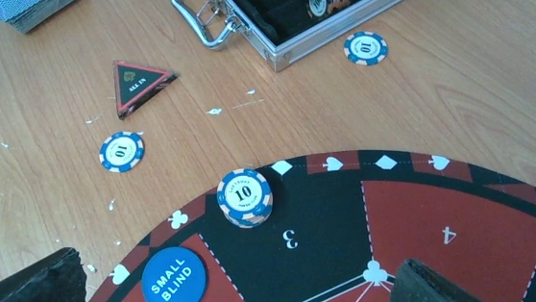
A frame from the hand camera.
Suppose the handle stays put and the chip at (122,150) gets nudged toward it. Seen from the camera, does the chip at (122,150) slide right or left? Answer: right
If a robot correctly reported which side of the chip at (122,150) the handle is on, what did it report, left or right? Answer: right
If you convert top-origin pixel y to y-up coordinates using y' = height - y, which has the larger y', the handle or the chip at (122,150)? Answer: the handle
